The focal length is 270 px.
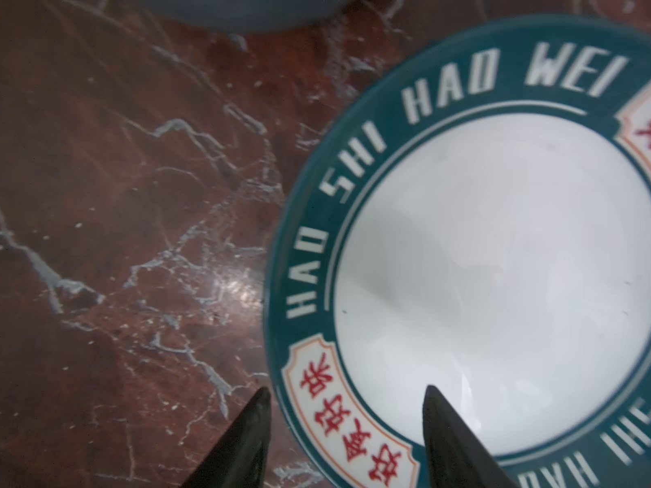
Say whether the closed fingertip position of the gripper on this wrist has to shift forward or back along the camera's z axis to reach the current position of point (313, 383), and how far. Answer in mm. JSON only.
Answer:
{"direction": "forward", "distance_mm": 21}

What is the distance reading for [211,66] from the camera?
0.12 m

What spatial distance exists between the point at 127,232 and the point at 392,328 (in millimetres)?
126

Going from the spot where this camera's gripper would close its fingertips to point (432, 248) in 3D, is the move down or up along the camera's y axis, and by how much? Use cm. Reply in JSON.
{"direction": "up", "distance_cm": 4.9}

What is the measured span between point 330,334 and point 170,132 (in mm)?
106

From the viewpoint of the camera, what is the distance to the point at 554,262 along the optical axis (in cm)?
11.5

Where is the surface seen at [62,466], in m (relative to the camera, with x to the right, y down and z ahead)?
(-0.136, 0.108, 0.155)

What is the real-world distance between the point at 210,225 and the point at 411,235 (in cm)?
9.0

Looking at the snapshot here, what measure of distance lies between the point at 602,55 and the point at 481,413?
0.14 meters

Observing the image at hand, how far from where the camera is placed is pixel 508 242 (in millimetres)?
114

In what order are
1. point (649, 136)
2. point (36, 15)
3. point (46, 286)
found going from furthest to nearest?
point (46, 286) → point (36, 15) → point (649, 136)

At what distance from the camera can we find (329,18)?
113 millimetres

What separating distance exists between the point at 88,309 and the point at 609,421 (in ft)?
0.83

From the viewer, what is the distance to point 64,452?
0.15 metres

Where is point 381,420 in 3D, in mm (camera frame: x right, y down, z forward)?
(26, 77, 125)

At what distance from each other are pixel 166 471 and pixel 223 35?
20.1cm

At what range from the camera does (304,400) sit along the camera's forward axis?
0.370 ft

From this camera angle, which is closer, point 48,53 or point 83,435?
point 48,53

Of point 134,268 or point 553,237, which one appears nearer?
point 553,237

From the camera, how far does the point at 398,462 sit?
4.90 inches

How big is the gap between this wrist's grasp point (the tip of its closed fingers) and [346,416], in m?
0.03

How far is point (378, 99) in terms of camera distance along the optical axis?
0.09m

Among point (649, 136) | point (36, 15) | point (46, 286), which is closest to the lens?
point (649, 136)

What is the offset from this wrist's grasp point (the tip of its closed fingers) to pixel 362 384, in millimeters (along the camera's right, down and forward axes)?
(10, 8, 28)

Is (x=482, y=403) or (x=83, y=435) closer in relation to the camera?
(x=482, y=403)

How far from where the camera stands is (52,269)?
0.14 meters

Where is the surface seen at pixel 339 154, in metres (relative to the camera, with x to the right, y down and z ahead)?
(0.005, -0.029, 0.095)
